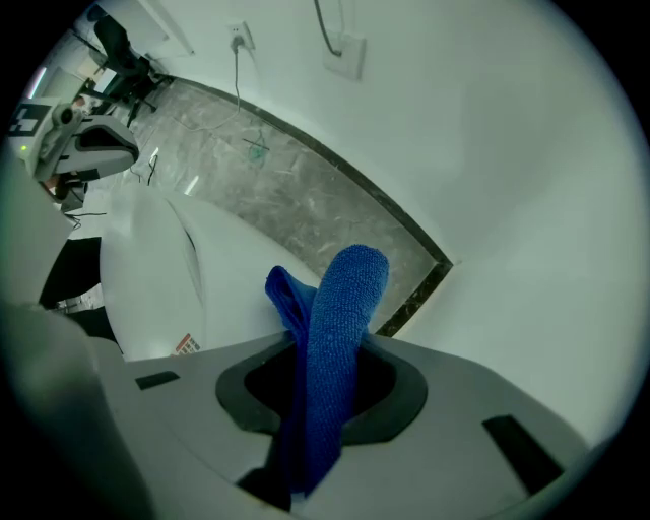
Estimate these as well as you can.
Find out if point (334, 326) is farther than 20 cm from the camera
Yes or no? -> No
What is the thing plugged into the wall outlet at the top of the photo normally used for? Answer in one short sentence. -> A plug and its cord are used to supply electricity to a device.
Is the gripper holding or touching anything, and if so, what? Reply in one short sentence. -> It seems to be holding a blue cloth.
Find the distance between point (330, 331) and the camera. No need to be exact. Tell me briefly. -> Along the camera's viewing axis, point (330, 331) is 8 cm out.
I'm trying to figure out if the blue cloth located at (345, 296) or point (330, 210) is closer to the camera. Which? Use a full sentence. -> Of the blue cloth located at (345, 296) and point (330, 210), the camera is closer to the blue cloth located at (345, 296).
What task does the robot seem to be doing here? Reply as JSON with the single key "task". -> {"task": "handling a cloth"}
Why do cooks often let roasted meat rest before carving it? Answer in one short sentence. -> Resting helps the meat keep its juices when it is cut.
